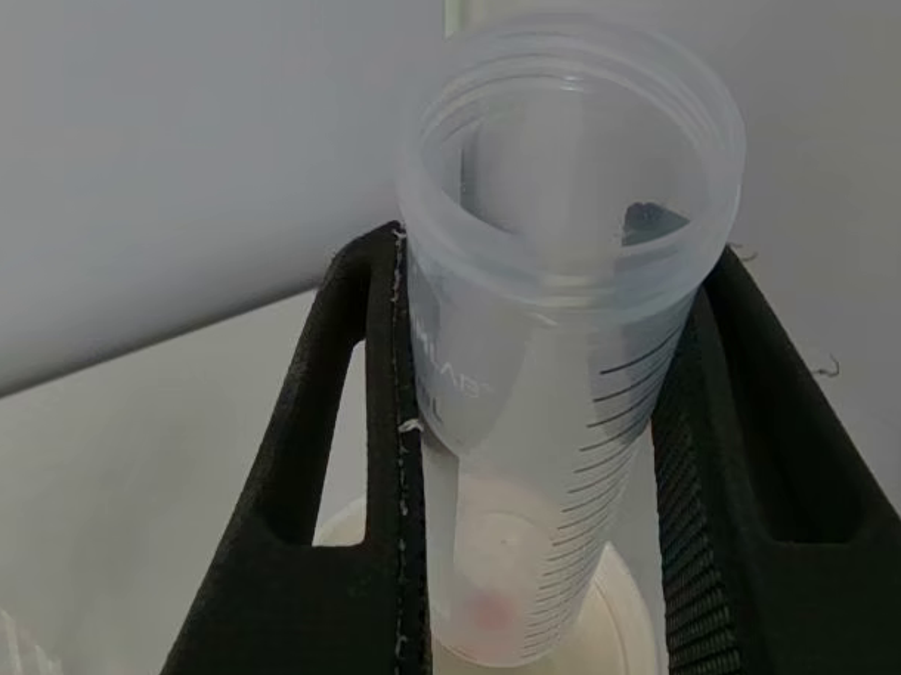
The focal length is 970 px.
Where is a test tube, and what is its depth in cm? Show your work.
Position in the image: (542, 372)
Edges: (408, 289), (661, 384)
Span in the image = √((661 − 408)² + (384 − 289)²) = 270 px
Real span ≈ 3.3 cm
Distance = focal length × real span ÷ span in the image = 970 × 3.3 ÷ 270 = 11.9 cm
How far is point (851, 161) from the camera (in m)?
0.189
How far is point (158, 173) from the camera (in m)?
0.318
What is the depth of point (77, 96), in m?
0.284
